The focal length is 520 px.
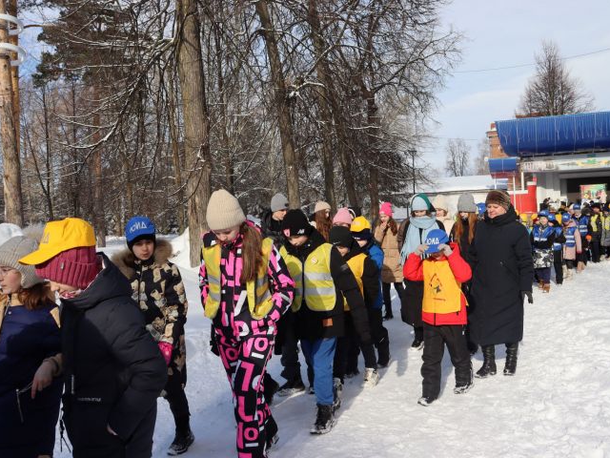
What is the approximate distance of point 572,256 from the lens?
1291 centimetres

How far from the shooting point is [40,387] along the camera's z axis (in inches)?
103

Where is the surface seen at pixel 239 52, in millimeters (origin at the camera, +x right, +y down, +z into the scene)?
(-1387, -3751, 10966)

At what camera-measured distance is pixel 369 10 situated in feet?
41.2

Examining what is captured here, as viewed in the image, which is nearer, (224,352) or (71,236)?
(71,236)

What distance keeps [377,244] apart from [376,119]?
41.1ft

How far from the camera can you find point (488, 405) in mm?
4927

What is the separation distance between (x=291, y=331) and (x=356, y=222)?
6.63ft

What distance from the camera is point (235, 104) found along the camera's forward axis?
42.1 feet

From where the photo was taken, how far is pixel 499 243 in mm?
5819

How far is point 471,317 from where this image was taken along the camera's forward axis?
19.4ft

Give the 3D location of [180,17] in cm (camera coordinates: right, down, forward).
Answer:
(-237, -401, 981)

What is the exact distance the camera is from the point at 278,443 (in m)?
4.28

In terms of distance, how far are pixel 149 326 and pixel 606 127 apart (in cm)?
2986

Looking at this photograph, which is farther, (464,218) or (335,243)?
(464,218)

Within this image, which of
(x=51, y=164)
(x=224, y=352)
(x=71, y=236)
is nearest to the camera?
(x=71, y=236)

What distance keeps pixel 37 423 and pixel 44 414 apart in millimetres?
51

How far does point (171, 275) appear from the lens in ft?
13.2

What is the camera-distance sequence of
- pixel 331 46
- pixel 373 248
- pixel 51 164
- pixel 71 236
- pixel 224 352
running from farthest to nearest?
pixel 51 164
pixel 331 46
pixel 373 248
pixel 224 352
pixel 71 236

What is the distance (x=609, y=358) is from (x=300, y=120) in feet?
31.3

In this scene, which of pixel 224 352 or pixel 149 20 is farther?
pixel 149 20

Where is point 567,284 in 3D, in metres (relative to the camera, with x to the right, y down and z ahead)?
(6.03, 1.28, 12.04)

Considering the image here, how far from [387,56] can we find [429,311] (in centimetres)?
1088
